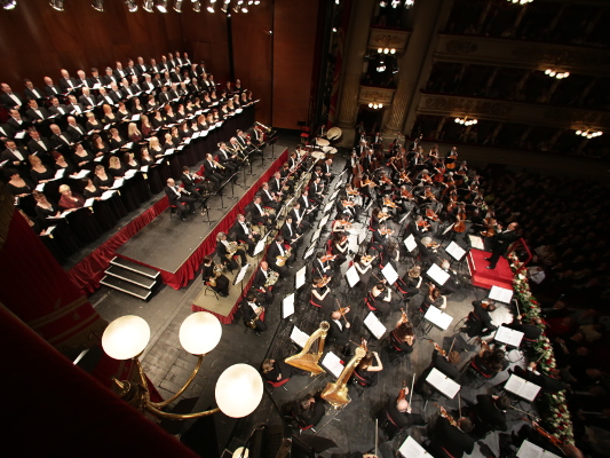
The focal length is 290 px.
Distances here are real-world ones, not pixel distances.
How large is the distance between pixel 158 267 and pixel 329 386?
5.00 meters

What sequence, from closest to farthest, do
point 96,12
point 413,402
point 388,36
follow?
point 413,402 < point 96,12 < point 388,36

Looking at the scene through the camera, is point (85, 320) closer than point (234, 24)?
Yes

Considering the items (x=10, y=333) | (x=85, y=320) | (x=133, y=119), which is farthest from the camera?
(x=133, y=119)

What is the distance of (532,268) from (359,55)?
11.6 m

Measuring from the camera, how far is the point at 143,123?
9573mm

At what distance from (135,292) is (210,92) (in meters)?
10.1

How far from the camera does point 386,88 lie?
15.0 metres

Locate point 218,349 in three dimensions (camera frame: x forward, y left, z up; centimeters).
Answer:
(652, 194, -269)

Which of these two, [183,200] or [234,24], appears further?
[234,24]

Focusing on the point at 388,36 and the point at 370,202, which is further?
the point at 388,36

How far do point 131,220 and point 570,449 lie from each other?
1049 cm

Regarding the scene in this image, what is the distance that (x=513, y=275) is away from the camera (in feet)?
29.3

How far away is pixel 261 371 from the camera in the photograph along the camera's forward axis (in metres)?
5.55

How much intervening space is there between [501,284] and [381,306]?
4499 millimetres

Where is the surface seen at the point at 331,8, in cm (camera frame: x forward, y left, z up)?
(1294, -115, 970)

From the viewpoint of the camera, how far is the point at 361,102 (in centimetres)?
1554

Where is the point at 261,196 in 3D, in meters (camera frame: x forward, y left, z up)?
(9.59, 1.43, 1.07)

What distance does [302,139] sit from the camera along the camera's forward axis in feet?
52.3

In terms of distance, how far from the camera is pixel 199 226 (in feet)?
29.0

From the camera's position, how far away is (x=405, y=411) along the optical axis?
5.08 meters

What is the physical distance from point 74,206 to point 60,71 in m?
7.33

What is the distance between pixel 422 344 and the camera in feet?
23.6
